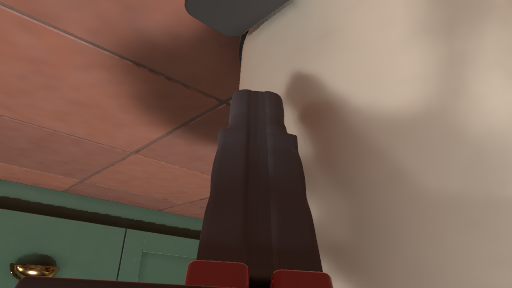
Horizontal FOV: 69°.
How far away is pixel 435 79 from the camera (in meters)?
0.188

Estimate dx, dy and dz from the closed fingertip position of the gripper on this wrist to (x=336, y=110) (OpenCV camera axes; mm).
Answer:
(43, -2, 32)

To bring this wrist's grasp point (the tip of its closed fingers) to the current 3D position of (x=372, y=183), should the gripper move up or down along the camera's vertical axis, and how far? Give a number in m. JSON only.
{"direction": "down", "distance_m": 0.035}

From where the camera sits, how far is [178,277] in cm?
109.4

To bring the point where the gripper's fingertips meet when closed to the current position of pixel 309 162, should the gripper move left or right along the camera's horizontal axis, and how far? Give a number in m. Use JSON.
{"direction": "right", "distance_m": 0.028}

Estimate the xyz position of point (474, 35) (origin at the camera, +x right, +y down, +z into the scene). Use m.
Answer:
(0.116, -0.058, 0.198)

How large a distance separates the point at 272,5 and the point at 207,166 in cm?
49.5

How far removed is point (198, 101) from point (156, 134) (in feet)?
0.462

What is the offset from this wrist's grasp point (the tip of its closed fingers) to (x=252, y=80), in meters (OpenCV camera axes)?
(-0.003, -0.029, 0.098)

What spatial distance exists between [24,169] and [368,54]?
2.699 feet

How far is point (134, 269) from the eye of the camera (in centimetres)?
100.8

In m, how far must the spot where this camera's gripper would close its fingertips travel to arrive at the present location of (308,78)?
0.062

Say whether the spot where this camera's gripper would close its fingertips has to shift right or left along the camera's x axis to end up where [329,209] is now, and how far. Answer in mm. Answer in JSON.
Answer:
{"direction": "right", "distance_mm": 36}

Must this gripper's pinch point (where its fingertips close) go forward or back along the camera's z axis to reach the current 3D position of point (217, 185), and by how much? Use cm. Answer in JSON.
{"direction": "back", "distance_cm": 6.5}

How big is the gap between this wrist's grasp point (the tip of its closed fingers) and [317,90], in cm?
5.7

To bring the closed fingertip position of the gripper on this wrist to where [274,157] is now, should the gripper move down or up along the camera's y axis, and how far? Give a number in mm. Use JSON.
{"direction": "down", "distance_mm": 20}

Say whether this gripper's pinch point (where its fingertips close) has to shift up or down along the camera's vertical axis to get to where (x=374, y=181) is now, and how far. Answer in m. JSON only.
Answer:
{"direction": "down", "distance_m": 0.034}

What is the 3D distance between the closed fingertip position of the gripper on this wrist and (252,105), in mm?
18

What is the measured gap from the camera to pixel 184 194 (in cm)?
92.8

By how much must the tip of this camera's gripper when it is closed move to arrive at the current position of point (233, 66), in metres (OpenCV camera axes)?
(-0.024, -0.066, 0.228)
